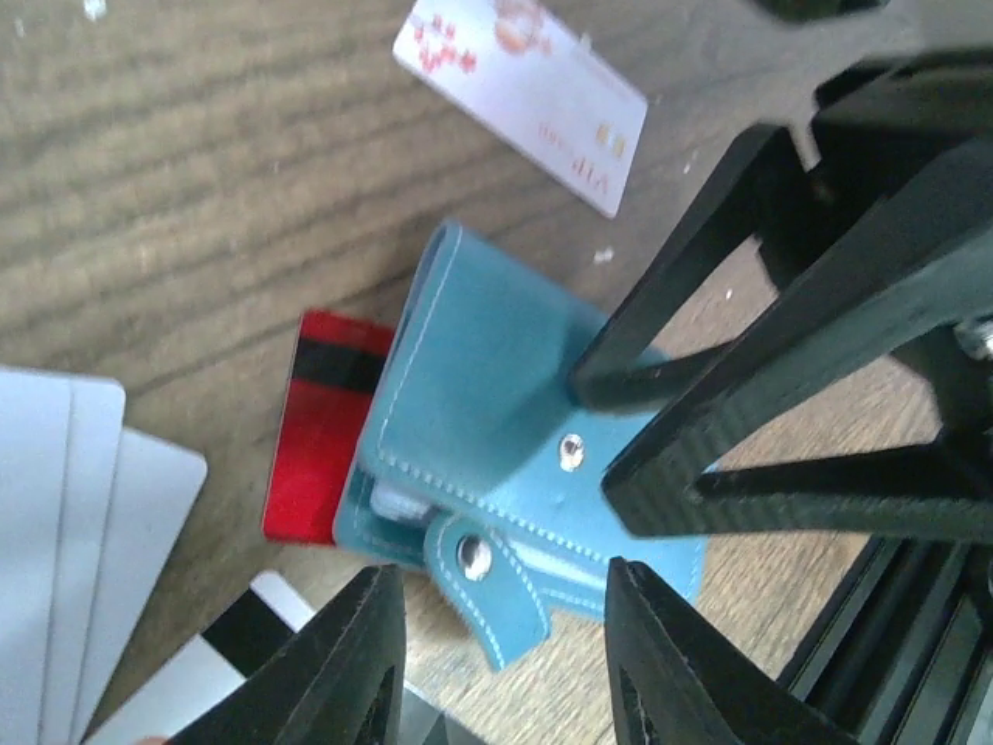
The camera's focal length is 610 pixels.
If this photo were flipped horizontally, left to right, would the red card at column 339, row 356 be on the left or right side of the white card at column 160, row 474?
left

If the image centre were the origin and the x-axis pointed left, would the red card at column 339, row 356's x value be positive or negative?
positive

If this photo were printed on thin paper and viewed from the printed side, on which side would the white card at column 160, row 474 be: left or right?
left

